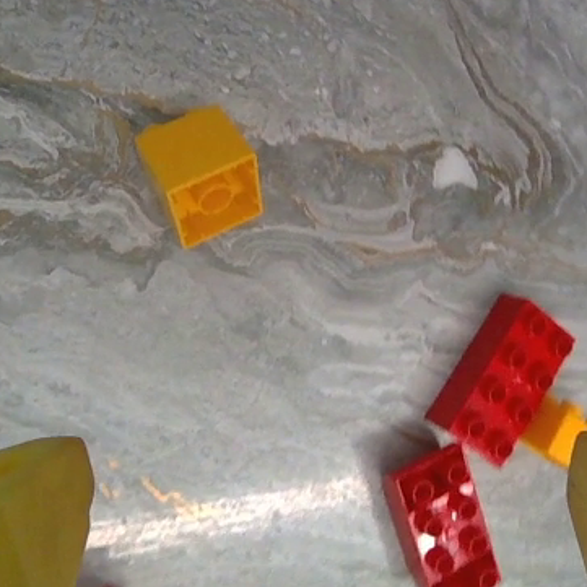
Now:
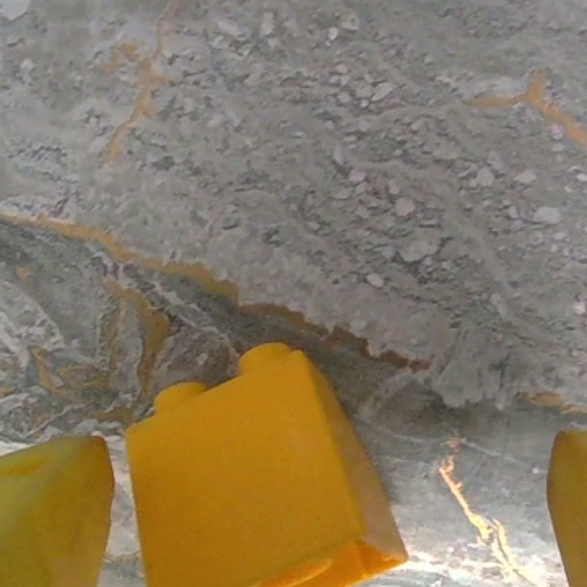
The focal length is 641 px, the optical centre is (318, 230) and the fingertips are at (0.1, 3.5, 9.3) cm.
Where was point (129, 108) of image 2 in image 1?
[92, 19]
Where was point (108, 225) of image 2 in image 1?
[90, 78]
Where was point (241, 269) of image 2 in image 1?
[161, 92]
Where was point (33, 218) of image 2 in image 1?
[49, 80]
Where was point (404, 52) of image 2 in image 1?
out of view
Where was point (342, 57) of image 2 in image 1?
out of view
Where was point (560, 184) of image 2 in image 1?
[297, 37]
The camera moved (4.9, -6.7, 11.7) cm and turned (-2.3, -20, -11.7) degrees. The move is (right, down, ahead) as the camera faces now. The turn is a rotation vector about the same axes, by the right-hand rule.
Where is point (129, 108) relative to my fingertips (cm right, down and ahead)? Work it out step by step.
Same point in image 1: (92, 19)
Lens distortion: small
Corrected for the turn = (92, 19) rotated by (2.3, 20, 11.7) degrees = (369, -17)
Disparity in x = 369 − 129 = 240 px
Pixels from centre = 369 − 318 = 51 px
Depth = (focal length × move right − pixels from centre × move ahead) ÷ disparity = (641 × 4.9 − 51 × 11.7) ÷ 240 = (3140.9 − 596.7) ÷ 240 = 2544.2 ÷ 240 = 10.6 cm
Right of the camera = (x − centre x) × depth ÷ focal length = (129 − 318) × 10.6 ÷ 641 = -3.1 cm
Down from the camera = (y − centre y) × depth ÷ focal length = (108 − 230) × 10.6 ÷ 641 = -2.0 cm
Offset = (right, down, depth) − fingertips = (-3.1, -2.0, 10.6) − (0.1, 3.5, 9.3) = (-3.2, -5.5, 1.3) cm
Would closing now pinch that exact spot? no
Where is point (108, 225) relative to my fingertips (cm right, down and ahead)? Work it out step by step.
Same point in image 1: (90, 78)
Lens distortion: small
Corrected for the turn = (90, 78) rotated by (2.3, 20, 11.7) degrees = (356, 40)
Disparity in x = 356 − 108 = 248 px
Pixels from centre = 356 − 318 = 38 px
Depth = (focal length × move right − pixels from centre × move ahead) ÷ disparity = (641 × 4.9 − 38 × 11.7) ÷ 248 = (3140.9 − 444.6) ÷ 248 = 2696.3 ÷ 248 = 10.9 cm
Right of the camera = (x − centre x) × depth ÷ focal length = (108 − 318) × 10.9 ÷ 641 = -3.6 cm
Down from the camera = (y − centre y) × depth ÷ focal length = (225 − 230) × 10.9 ÷ 641 = -0.1 cm
Offset = (right, down, depth) − fingertips = (-3.6, -0.1, 10.9) − (0.1, 3.5, 9.3) = (-3.7, -3.6, 1.6) cm
Would closing now pinch that exact spot? no
